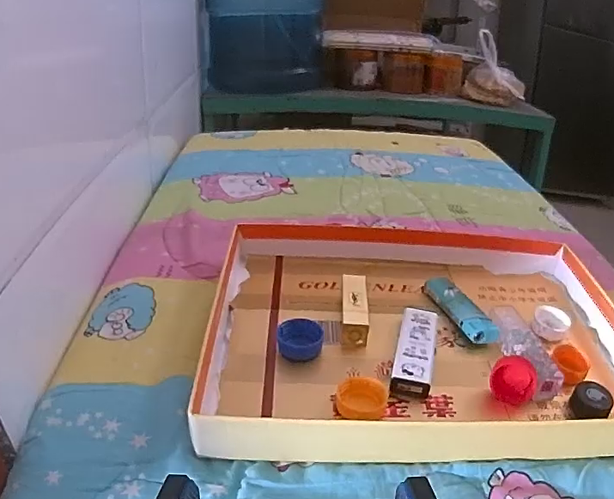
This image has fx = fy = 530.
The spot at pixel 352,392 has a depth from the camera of 0.305 m.
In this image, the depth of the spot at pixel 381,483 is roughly 0.254 m.
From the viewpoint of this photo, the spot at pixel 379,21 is 1.205 m away.
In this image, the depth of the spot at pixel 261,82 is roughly 1.141 m.
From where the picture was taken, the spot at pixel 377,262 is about 0.462 m away.
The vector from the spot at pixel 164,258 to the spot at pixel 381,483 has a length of 0.291 m.
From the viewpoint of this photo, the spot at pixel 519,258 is 0.458 m away.
